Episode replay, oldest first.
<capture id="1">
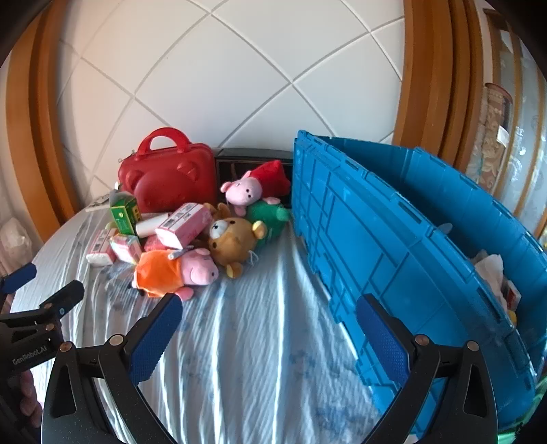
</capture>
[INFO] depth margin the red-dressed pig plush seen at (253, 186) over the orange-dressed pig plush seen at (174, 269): 102 mm.
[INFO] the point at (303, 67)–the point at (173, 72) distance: 455 mm.
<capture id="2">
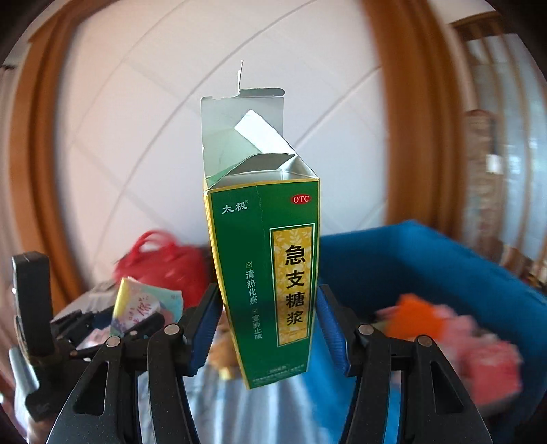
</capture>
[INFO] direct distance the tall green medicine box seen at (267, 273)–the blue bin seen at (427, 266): 547 mm.
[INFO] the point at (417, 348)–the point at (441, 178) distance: 910 mm.
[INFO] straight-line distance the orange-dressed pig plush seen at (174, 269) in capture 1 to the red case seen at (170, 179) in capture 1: 255 mm.
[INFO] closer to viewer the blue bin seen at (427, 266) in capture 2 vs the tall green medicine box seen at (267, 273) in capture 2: The tall green medicine box.
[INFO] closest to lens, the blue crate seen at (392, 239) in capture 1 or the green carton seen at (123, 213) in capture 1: The blue crate.
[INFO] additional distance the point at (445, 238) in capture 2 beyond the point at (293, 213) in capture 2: 287 mm.
